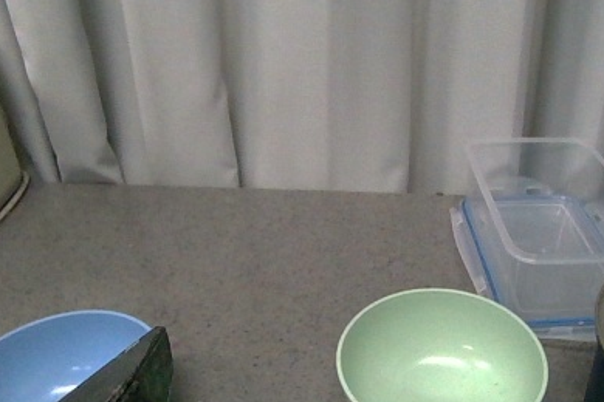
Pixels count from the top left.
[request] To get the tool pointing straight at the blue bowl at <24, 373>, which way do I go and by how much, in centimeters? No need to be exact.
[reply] 24 cm left and 24 cm down.
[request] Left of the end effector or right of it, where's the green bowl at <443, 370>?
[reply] Right.
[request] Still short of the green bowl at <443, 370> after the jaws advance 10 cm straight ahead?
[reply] Yes.
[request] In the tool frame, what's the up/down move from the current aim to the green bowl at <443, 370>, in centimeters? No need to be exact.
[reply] 26 cm down.
